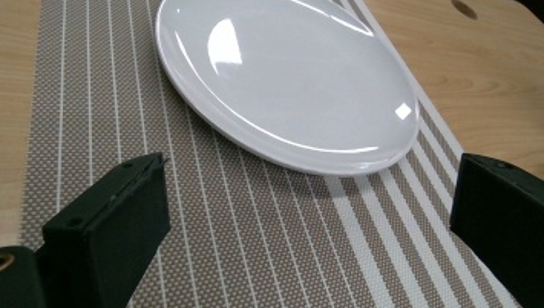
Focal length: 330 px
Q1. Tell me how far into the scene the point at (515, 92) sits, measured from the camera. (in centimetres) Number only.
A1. 38.7

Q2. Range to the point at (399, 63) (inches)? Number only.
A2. 11.1

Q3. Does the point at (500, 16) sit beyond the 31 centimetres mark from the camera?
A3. Yep.

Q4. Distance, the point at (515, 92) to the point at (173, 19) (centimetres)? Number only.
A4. 39.4

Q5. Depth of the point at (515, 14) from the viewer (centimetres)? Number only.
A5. 57.6

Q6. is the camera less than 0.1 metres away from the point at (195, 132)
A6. Nope.

